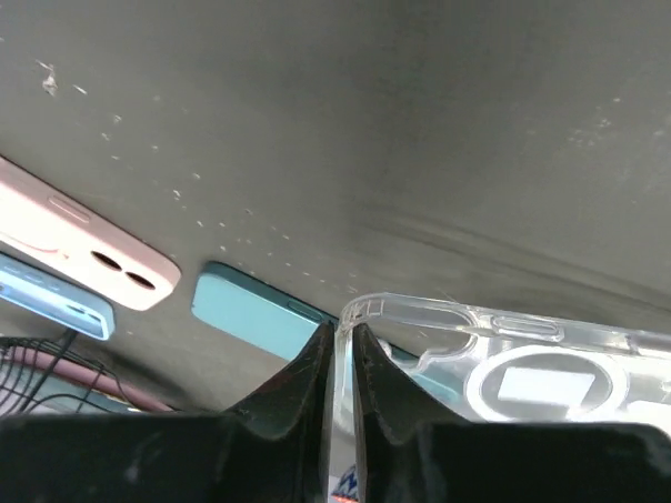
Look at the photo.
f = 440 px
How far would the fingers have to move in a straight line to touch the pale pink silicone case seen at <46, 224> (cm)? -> 15 centimetres
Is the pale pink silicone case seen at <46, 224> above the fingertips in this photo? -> Yes
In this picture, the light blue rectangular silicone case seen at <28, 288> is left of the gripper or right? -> Left
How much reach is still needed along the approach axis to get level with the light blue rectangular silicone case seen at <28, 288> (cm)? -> 10 centimetres
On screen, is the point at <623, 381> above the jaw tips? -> No
